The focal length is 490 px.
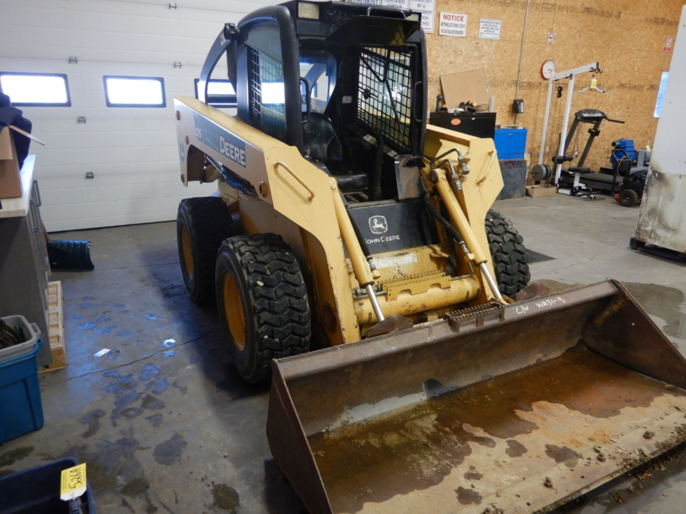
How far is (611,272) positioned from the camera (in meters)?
4.82

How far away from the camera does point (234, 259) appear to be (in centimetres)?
266

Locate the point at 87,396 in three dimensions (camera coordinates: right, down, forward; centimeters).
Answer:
(-146, 79, 278)

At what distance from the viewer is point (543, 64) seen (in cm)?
920

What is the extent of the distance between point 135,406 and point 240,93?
2182 mm

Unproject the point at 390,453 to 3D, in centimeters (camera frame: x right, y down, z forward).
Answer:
(21, 85, 210)

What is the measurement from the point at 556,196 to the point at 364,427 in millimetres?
7823

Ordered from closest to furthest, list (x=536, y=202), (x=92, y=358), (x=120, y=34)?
(x=92, y=358) → (x=120, y=34) → (x=536, y=202)

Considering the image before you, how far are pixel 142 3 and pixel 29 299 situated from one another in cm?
464

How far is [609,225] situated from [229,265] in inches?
230

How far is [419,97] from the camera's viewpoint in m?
3.17

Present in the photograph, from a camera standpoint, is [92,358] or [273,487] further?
[92,358]

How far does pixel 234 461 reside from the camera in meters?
2.26

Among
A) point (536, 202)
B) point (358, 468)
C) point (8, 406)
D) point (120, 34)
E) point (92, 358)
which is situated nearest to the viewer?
point (358, 468)

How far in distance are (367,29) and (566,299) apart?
1.85m

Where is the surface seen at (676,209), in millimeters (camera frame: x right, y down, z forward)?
(3513, -498, 5129)

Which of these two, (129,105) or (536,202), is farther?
(536,202)

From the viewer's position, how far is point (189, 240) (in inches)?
156

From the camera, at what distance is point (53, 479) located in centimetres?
182

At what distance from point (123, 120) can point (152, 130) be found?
1.21 ft

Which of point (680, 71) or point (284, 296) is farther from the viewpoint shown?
point (680, 71)

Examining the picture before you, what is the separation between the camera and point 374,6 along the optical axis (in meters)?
2.66

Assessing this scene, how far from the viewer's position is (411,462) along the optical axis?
6.72ft
